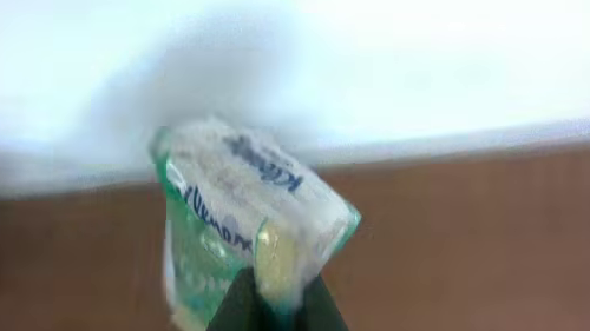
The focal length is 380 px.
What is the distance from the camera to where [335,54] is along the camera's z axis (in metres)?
0.273

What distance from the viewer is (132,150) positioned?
0.392 m

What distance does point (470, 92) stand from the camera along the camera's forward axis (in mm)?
305

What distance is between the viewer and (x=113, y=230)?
380mm

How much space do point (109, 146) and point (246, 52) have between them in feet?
0.671

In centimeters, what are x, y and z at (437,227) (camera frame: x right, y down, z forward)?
(10.8, 4.7, 29.9)

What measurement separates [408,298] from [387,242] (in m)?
0.043

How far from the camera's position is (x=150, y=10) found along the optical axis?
0.790 ft

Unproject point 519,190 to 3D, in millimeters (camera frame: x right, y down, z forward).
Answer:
(168, 18, 296)

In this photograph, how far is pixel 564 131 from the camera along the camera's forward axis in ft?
1.014

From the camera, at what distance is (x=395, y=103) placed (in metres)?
0.318

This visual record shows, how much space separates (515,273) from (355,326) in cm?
11.5

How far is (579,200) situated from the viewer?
0.282 m

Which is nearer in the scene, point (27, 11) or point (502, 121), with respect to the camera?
point (27, 11)

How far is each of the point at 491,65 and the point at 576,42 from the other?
51 mm

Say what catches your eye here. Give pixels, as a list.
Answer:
- green Kleenex tissue pack (238, 226)

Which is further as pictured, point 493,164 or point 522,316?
point 493,164

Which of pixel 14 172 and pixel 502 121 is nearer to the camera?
pixel 502 121
